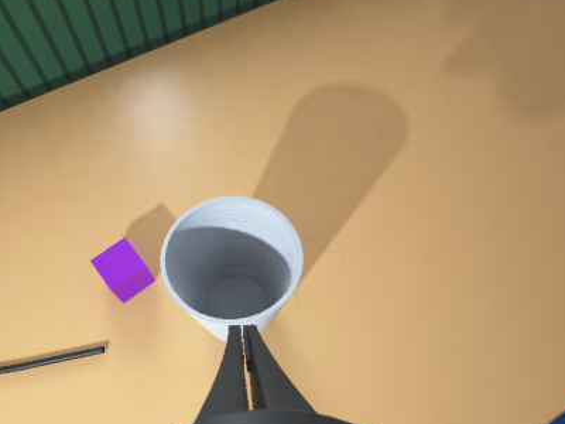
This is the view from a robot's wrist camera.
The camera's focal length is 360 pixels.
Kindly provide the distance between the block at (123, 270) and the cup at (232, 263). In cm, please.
I'd say 9.3cm.
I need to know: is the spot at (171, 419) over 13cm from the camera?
Yes
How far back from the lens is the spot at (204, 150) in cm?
40.8cm.
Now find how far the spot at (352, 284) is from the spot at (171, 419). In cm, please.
They're about 19.2cm apart.
